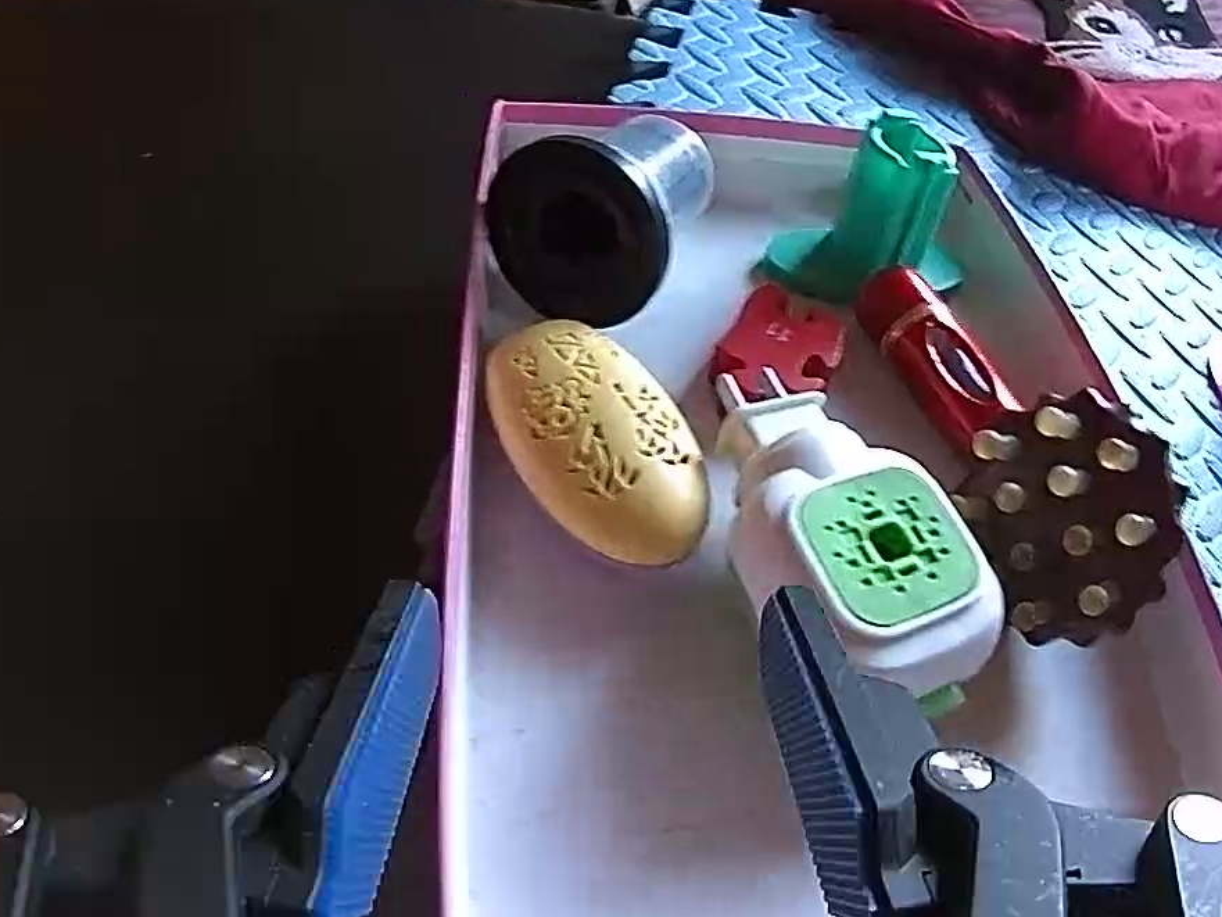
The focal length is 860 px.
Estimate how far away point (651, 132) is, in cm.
26.2
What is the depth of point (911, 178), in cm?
24.9
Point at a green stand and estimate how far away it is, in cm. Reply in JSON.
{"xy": [888, 214], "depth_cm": 25.9}
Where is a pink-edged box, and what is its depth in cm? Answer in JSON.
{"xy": [604, 866], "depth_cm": 15.6}
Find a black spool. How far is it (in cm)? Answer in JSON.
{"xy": [580, 229], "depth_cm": 24.3}
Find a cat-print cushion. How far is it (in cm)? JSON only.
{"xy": [1129, 21], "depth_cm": 67.6}
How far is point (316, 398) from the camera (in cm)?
25.4
